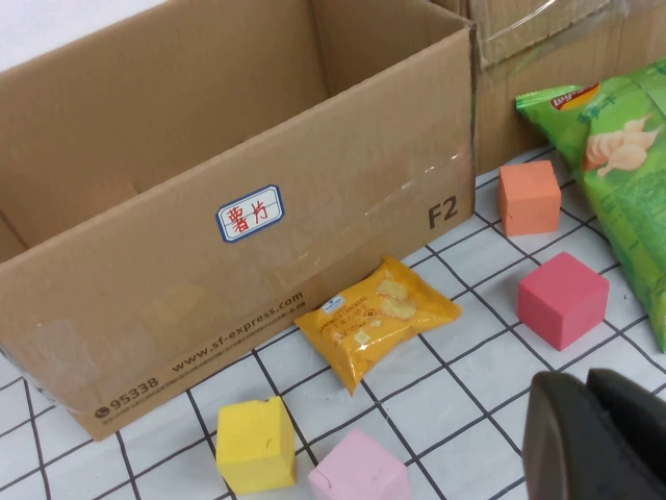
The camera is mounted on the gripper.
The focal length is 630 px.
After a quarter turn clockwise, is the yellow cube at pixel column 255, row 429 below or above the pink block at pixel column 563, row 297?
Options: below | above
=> above
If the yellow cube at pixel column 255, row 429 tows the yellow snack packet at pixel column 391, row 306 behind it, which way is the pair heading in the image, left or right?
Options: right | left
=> left
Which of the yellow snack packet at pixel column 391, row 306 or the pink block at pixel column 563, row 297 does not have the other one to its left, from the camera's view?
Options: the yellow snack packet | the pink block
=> the yellow snack packet
